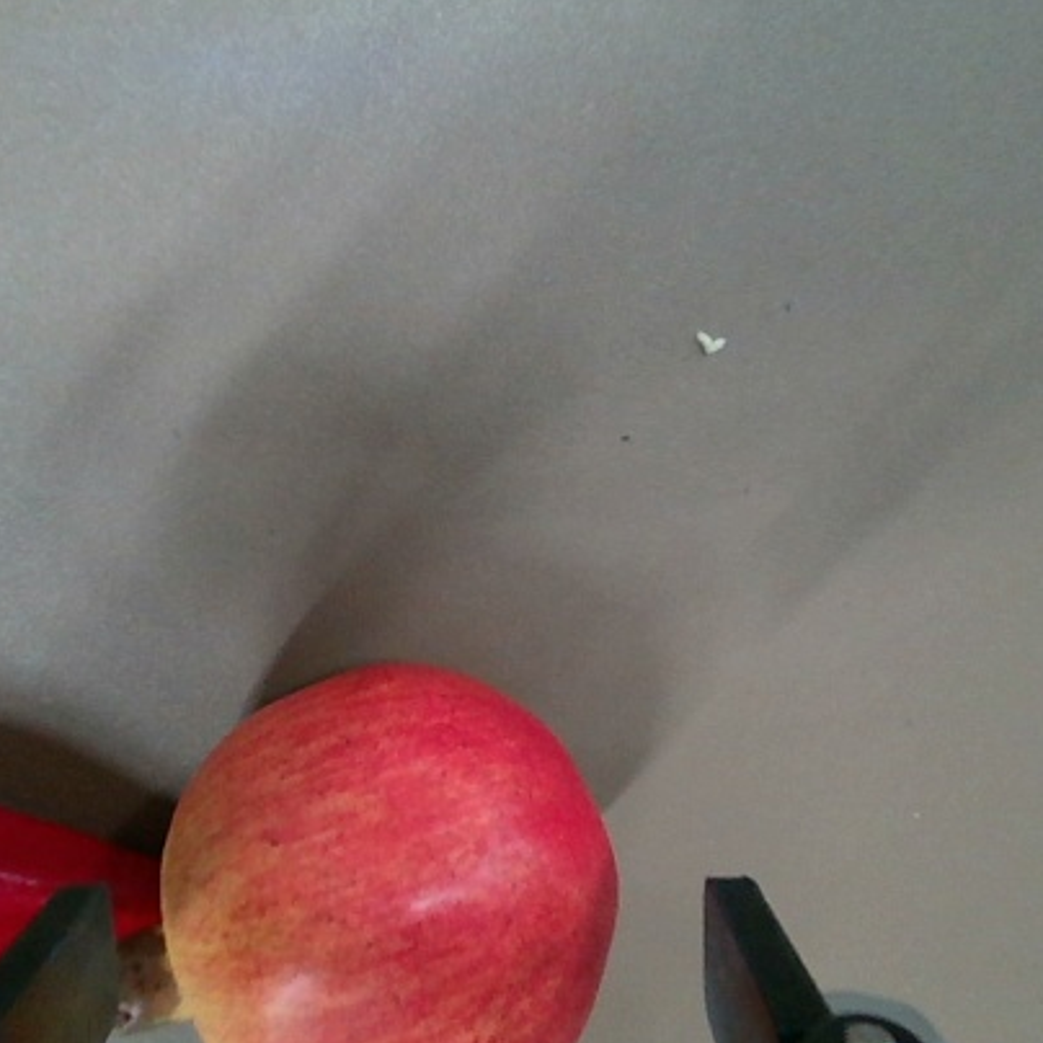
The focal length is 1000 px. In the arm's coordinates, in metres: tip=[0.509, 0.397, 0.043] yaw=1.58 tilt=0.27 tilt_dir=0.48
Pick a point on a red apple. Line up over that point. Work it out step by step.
Red apple: pixel (393, 879)
Spot straight below the gripper: (410, 896)
Gap right in the image ~ -0.003 m
Gap up in the image ~ 0.013 m
Image right, in the arm's axes = (cos(yaw), sin(yaw)) = (cos(1.58), sin(1.58)) = (-0.009, 1.000)
Image up, in the arm's axes = (-sin(yaw), cos(yaw)) = (-1.000, -0.009)
Move = gap right * image right + gap up * image up = -0.003 * (-0.009, 1.000) + 0.013 * (-1.000, -0.009) = (-0.013, -0.003) m
New position = tip + move = (0.509, 0.397) + (-0.013, -0.003) = (0.496, 0.394) m
Distance to move = sqrt((-0.013)**2 + (-0.003)**2) = 0.013 m
Already lined up (within 0.02 m)? 0.013 < 0.02, so yes
